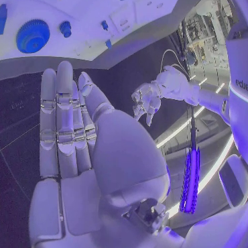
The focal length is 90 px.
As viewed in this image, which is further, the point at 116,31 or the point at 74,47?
the point at 116,31

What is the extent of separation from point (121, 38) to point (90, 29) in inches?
7.30

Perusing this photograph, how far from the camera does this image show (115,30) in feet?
0.76

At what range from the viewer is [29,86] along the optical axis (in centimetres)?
42.8

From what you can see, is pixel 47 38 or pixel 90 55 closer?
pixel 47 38

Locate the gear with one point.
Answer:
[33, 35]

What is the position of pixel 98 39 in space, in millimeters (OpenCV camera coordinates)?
(-75, -218, 232)

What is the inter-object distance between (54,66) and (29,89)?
55.6 centimetres

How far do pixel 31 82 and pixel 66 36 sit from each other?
73.0cm

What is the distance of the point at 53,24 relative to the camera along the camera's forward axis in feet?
0.27

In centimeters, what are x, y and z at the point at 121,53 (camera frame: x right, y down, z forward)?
(-0.3, -37.3, 52.8)

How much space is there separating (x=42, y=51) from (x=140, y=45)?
62.1 cm

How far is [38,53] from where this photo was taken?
0.11 m

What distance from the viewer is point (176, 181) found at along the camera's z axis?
8.092 ft

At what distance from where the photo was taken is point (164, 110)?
4.457 ft

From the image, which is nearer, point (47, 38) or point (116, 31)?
point (47, 38)

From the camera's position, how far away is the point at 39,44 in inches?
3.17

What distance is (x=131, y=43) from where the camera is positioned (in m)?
0.43
